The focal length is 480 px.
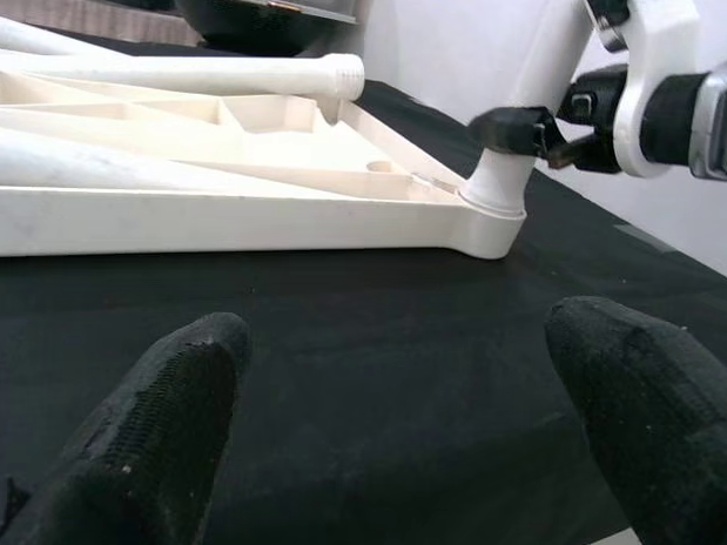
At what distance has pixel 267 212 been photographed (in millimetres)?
287

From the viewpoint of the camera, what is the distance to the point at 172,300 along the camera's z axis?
24.2 cm

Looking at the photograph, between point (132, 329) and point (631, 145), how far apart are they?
0.906ft

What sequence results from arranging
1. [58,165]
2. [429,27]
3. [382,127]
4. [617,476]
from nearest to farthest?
1. [617,476]
2. [58,165]
3. [382,127]
4. [429,27]

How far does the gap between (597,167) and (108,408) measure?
1.025 feet

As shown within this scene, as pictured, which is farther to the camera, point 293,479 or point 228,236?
point 228,236

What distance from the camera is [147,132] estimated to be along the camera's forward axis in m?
0.369

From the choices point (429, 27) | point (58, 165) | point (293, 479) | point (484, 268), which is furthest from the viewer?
point (429, 27)

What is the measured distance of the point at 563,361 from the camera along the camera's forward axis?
3.58 inches

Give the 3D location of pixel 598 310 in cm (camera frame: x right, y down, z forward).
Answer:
(4.3, 0.7, 8.7)

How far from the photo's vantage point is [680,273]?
460 millimetres

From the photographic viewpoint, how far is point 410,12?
2.870 feet

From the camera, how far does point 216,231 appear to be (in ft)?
0.916

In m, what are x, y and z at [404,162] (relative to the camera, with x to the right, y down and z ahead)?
(0.040, -0.105, 0.460)

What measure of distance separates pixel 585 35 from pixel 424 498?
0.899 feet

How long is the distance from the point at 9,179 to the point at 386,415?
0.737 ft

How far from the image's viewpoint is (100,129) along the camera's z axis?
0.347 meters

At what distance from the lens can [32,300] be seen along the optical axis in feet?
0.718

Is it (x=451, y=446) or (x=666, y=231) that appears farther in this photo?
(x=666, y=231)

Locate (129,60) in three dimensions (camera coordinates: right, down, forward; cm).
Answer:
(-20.8, -18.9, 42.9)

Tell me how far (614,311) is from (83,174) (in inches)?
10.81

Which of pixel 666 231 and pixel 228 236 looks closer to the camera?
pixel 228 236
